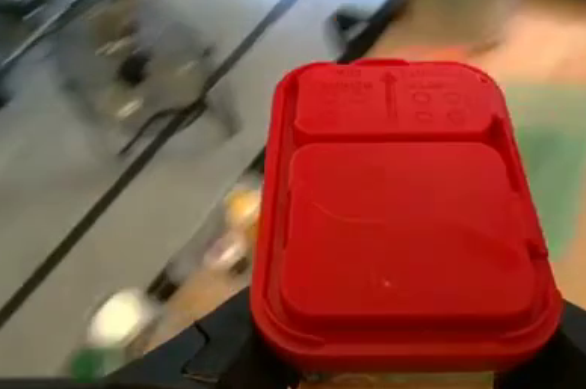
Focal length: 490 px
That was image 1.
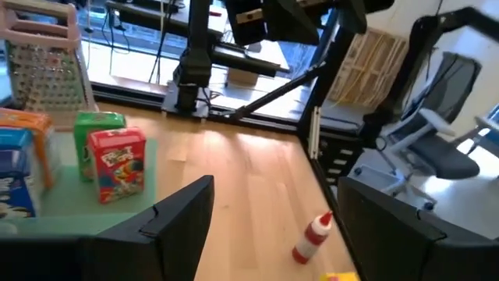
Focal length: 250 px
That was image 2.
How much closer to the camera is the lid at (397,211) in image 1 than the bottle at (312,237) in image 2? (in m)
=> 0.324
